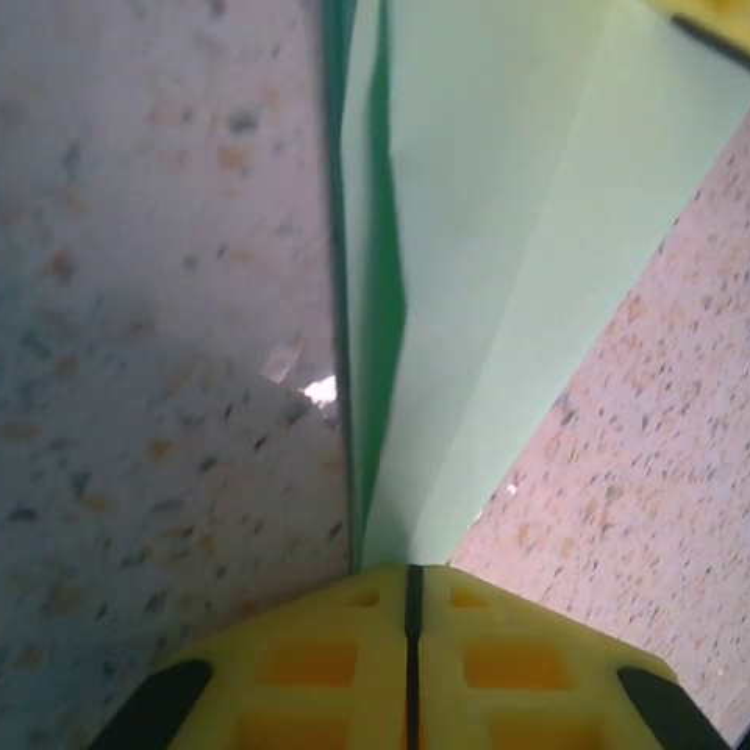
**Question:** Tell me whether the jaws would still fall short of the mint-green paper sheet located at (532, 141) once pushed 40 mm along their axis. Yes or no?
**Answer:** No

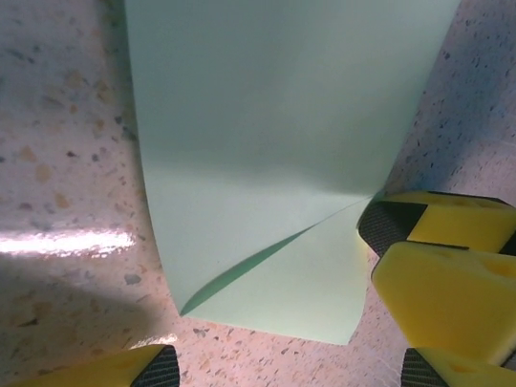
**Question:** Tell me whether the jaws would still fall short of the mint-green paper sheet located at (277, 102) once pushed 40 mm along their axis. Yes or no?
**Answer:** No

